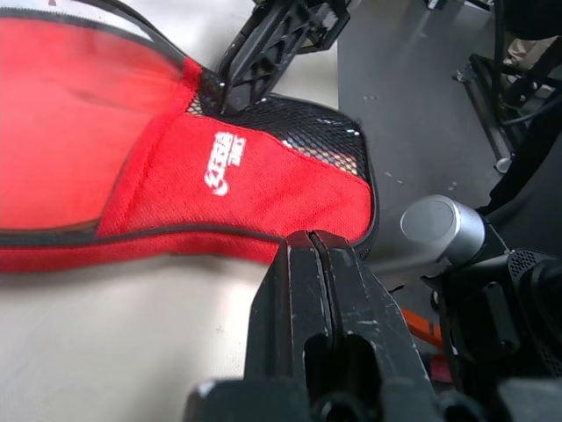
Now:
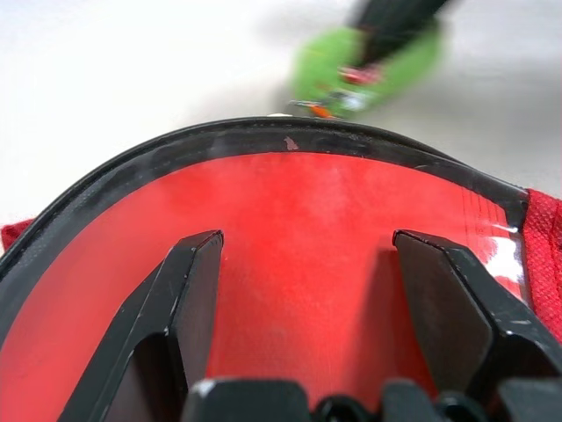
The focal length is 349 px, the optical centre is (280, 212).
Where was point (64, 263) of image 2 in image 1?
out of view
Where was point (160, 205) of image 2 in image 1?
out of view
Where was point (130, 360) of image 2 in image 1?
on the gripper
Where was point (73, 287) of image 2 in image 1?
out of view
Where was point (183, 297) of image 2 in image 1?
on the gripper
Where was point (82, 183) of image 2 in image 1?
out of view
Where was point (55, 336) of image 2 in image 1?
out of view
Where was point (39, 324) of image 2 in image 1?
out of view
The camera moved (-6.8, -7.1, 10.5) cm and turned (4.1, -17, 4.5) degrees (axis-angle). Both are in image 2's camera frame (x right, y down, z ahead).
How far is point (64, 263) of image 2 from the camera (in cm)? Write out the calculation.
Same point in image 1: out of view, so can't triangulate
Estimated depth: about 11.2 cm
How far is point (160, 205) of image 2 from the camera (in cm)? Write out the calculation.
Same point in image 1: out of view, so can't triangulate
Estimated depth: about 12.8 cm
